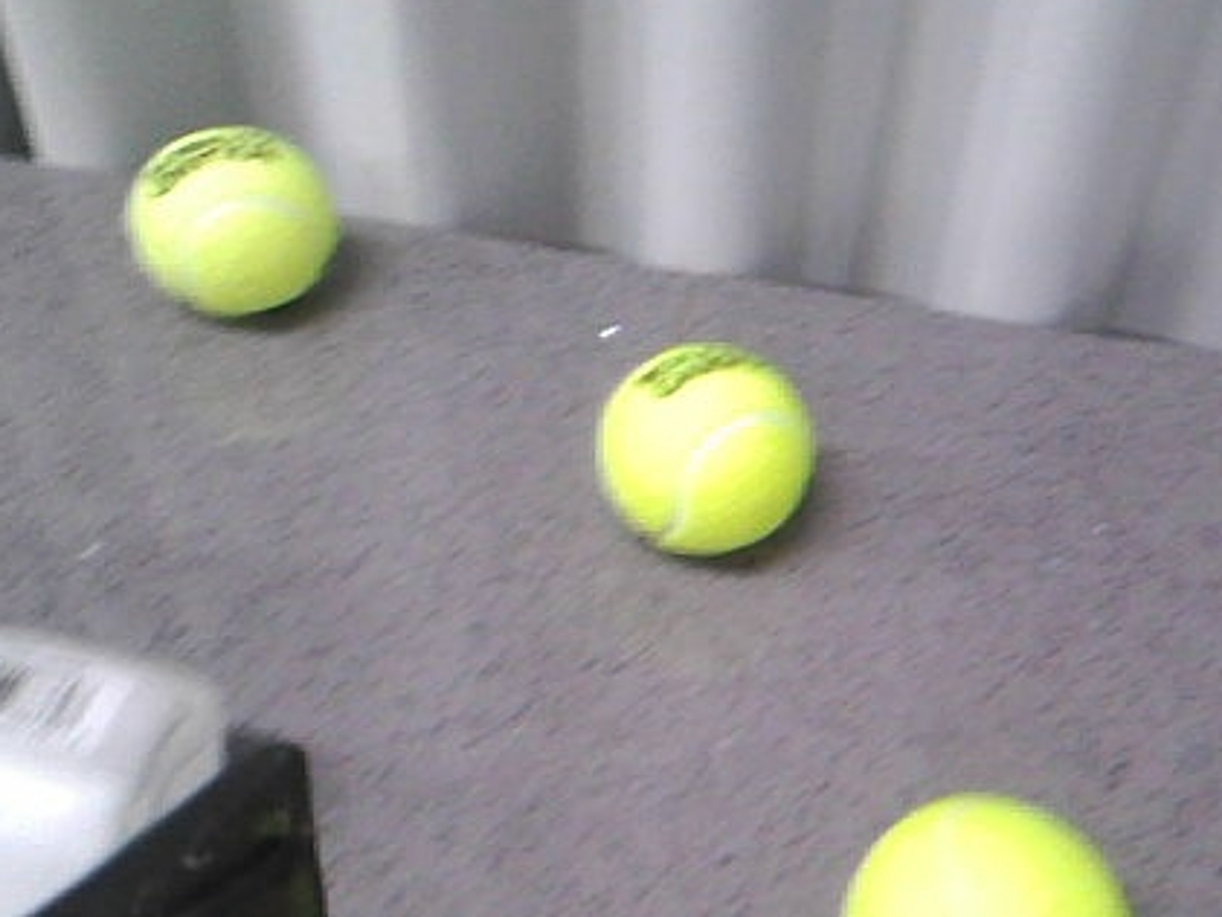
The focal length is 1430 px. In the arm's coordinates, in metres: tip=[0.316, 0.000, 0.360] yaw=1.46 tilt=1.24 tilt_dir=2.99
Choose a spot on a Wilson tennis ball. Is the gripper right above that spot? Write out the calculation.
Wilson tennis ball: pixel (233, 227)
Going straight down, the gripper lands: below the picture
Error right in the picture ≈ -0.172 m
Error up in the picture ≈ 0.359 m
Picture right, in the arm's axes = (cos(yaw), sin(yaw)) = (cos(1.46), sin(1.46)) = (0.111, 0.994)
Picture up, in the arm's axes = (-sin(yaw), cos(yaw)) = (-0.994, 0.111)
Move = error right × picture right + error up × picture up = -0.172 × (0.111, 0.994) + 0.359 × (-0.994, 0.111) = (-0.376, -0.131) m
New position = tip + move = (0.316, 0.000) + (-0.376, -0.131) = (-0.060, -0.131) m
Distance to move = √((-0.376)² + (-0.131)²) = 0.398 m
Lined up (within 0.02 m)? 0.398 ≥ 0.02, so no
